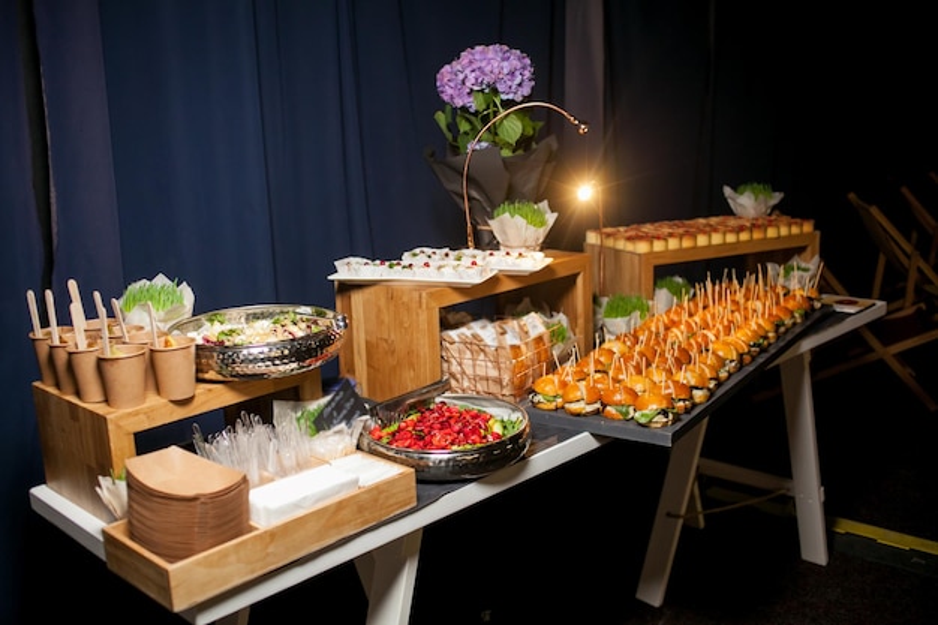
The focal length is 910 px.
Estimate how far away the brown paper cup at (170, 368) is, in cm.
144.3
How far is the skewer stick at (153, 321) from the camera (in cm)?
145.7
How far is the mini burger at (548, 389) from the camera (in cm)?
189.6
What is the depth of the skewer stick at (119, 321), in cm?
145.0
